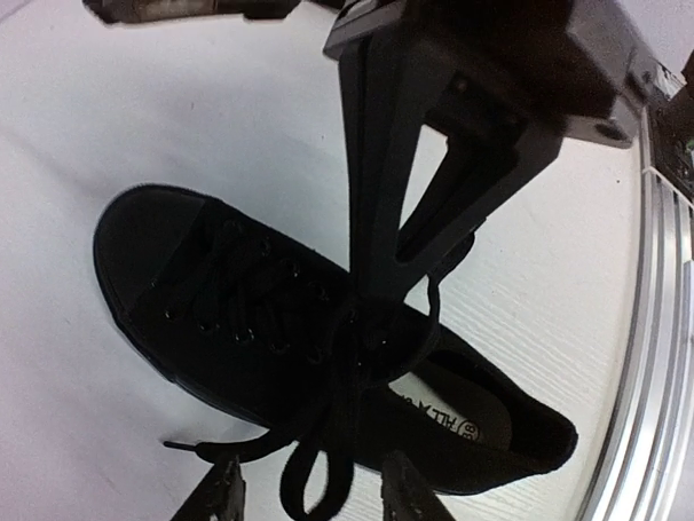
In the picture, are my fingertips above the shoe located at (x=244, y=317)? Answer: no
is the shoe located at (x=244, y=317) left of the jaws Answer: yes
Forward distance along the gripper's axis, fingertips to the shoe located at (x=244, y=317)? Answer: approx. 2.9in
